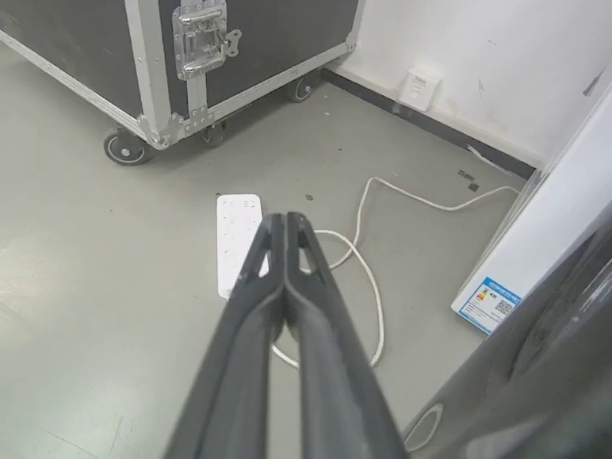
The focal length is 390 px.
1. Calculate the distance from the black wheeled flight case @ (103, 4) to the white power strip @ (236, 241). Report lengths in centimetres. Use a full sentence.
The real-world distance between the black wheeled flight case @ (103, 4) and the white power strip @ (236, 241) is approximately 47.3 centimetres.
2. Quick sanity check: the white power strip @ (236, 241) more than 30 centimetres out from the camera?
Yes
3. From this vantage point, how far off is the surface at (388, 184) (centimetres)? Use a full sentence.
Looking through the camera, the surface at (388, 184) is about 97.7 centimetres away.
4. Give the 3D distance separating the surface at (9, 160) and the surface at (55, 426). Report lengths in centimetres. Use a full sentence.
Between the surface at (9, 160) and the surface at (55, 426), the distance is 66.8 centimetres.
5. camera to the black wheeled flight case @ (103, 4) distance pls
Report lengths in centimetres. Use a full sentence.
The black wheeled flight case @ (103, 4) lies at roughly 59.6 centimetres from the camera.
